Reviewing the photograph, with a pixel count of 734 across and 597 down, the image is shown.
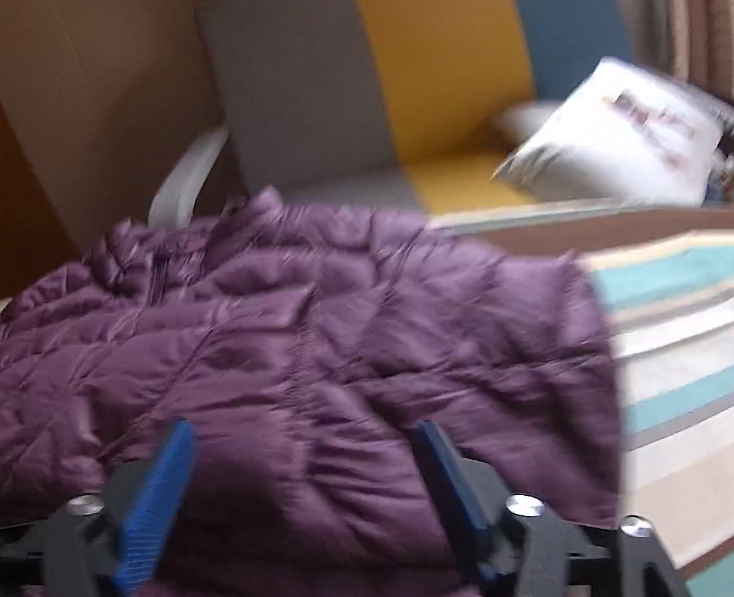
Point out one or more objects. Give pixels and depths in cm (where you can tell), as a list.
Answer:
- bed cover (719, 382)
- white cushion (620, 141): 52.8 cm
- jacket (272, 342): 19.8 cm

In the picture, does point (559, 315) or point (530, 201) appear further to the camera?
point (530, 201)

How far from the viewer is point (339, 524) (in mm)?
139

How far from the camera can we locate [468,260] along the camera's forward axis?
0.258 metres

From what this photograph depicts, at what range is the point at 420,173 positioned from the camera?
0.865 m

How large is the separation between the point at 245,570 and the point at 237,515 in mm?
24

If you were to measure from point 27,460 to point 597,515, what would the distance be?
10.04 inches

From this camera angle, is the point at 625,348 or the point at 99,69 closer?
the point at 625,348

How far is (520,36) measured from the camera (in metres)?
0.799

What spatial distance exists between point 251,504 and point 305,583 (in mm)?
39

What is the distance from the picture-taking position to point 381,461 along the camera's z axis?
157 millimetres

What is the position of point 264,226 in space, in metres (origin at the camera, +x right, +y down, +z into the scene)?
(-0.078, -0.057, 0.310)

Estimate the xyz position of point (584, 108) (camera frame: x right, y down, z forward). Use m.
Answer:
(0.388, -0.328, 0.594)

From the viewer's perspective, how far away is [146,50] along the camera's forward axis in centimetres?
98.3

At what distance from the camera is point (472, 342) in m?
0.191

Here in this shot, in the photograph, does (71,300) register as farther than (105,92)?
No

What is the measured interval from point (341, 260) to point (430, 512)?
0.173 metres

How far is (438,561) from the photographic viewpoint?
0.130m
